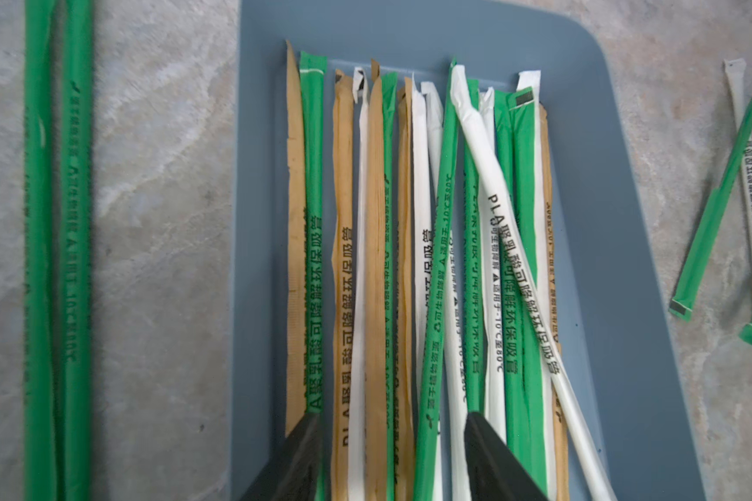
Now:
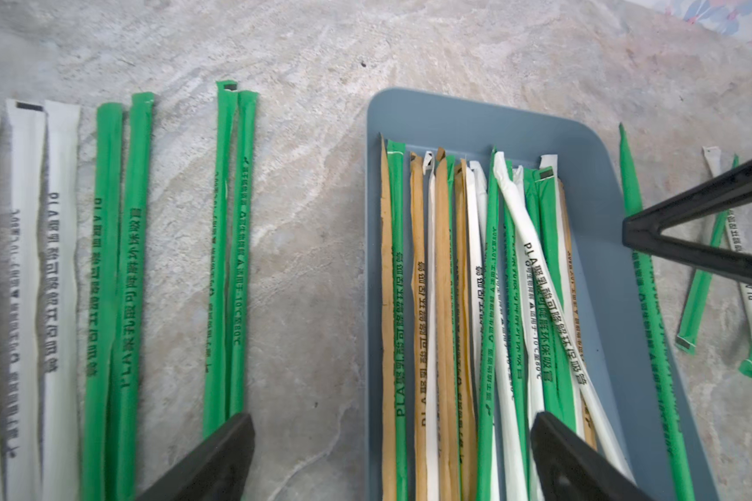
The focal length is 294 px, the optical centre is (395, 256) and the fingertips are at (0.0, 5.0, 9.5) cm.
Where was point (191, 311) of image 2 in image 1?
[4, 317]
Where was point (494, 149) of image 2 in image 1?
[452, 63]
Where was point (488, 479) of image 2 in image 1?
out of view
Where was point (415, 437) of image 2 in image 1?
[333, 460]
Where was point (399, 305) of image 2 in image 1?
[314, 289]
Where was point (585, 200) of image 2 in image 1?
[574, 134]
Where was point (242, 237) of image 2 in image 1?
[74, 205]
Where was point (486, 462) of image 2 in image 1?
[425, 484]
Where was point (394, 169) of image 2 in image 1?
[309, 95]
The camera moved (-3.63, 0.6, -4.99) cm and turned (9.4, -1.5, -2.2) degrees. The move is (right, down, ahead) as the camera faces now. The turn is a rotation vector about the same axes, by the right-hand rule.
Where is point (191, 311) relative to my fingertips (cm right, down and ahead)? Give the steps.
In image 1: (4, 317)
Lens distortion: small
Without the rotation = (4, 317) rotated by (-9.4, 1.5, 2.2) degrees = (5, 351)
Shift in x = 5 - 191 = -186 px
Pixels from centre = 5 - 395 = -390 px
Depth = (focal length · move right - pixels from centre · move ahead) / shift = (294 · (-3.63) - (-390) · (-4.99)) / (-186) = (-1067.22 - 1946.1) / (-186) = -3013.32 / (-186) = 16.2 cm
Right of the camera ≈ -11.2 cm
Down from the camera ≈ 2.8 cm
From the fingertips = (right, down, depth) - fingertips = (-11.2, 2.8, 16.2) - (0.0, 5.0, 9.5) = (-11.2, -2.2, 6.7) cm
If I closed now, would that point be between the fingertips? no
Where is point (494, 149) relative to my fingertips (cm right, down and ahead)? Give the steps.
In image 1: (452, 63)
Lens distortion: small
Without the rotation = (452, 63) rotated by (-9.4, 1.5, 2.2) degrees = (461, 127)
Shift in x = 461 - 494 = -33 px
Pixels from centre = 461 - 395 = 66 px
Depth = (focal length · move right - pixels from centre · move ahead) / shift = (294 · (-3.63) - 66 · (-4.99)) / (-33) = (-1067.22 - (-329.34)) / (-33) = -737.88 / (-33) = 22.4 cm
Right of the camera ≈ 7.6 cm
Down from the camera ≈ -7.7 cm
From the fingertips = (right, down, depth) - fingertips = (7.6, -7.7, 22.4) - (0.0, 5.0, 9.5) = (7.6, -12.7, 12.9) cm
If I closed now, would that point be between the fingertips? no
